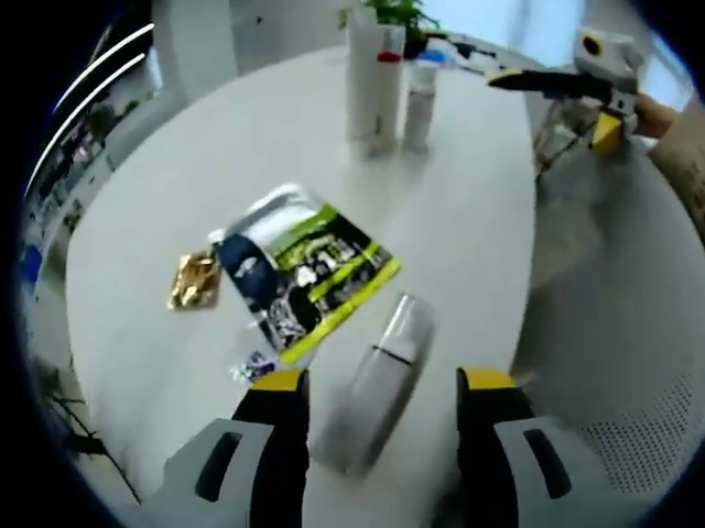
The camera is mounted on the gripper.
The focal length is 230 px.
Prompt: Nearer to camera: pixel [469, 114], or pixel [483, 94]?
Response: Pixel [469, 114] sits closer.

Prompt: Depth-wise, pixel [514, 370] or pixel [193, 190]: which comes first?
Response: Pixel [514, 370], I think.

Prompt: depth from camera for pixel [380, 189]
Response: About 0.232 meters.

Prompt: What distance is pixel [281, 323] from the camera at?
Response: Roughly 0.161 meters.

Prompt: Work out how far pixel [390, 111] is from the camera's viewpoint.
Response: About 0.232 meters.

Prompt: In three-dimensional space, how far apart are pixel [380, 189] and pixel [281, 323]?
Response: Close to 0.161 meters.

